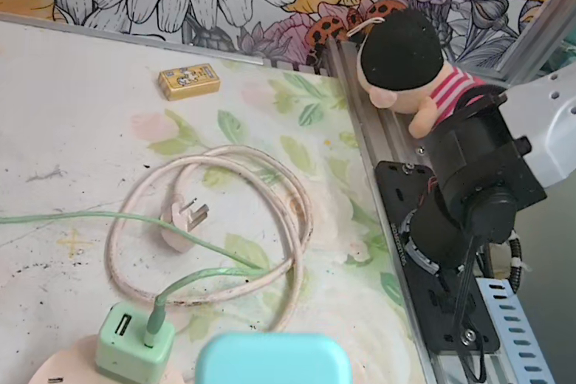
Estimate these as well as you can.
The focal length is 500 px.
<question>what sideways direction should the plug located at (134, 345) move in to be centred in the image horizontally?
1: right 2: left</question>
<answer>1</answer>
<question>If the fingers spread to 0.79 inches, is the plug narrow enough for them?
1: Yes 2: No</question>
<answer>2</answer>
